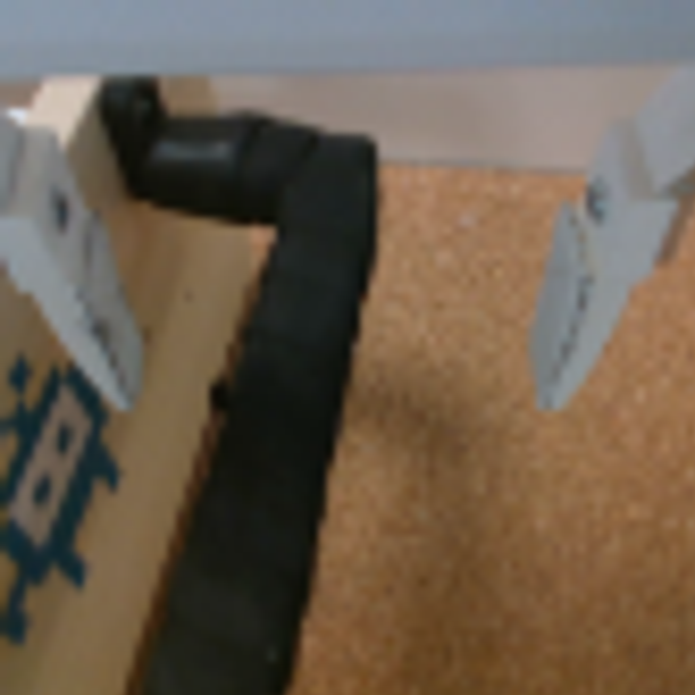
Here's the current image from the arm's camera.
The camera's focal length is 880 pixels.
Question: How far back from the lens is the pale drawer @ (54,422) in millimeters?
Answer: 244

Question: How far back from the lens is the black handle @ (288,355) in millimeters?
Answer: 212

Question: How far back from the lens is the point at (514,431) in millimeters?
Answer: 377

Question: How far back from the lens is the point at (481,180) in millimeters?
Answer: 455

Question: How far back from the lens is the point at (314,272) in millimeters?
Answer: 226

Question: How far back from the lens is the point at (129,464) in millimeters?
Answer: 296

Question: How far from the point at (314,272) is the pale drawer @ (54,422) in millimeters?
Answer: 84

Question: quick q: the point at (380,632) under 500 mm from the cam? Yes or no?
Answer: yes

